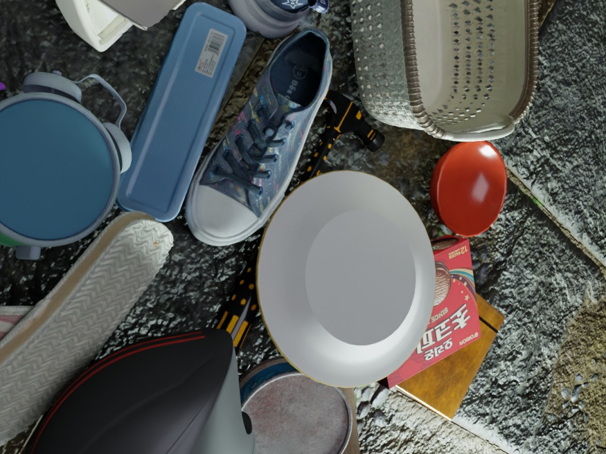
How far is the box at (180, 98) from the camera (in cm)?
60.1
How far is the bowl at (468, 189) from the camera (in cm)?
79.4
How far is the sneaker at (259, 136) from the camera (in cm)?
60.6
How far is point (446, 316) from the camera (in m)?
0.744
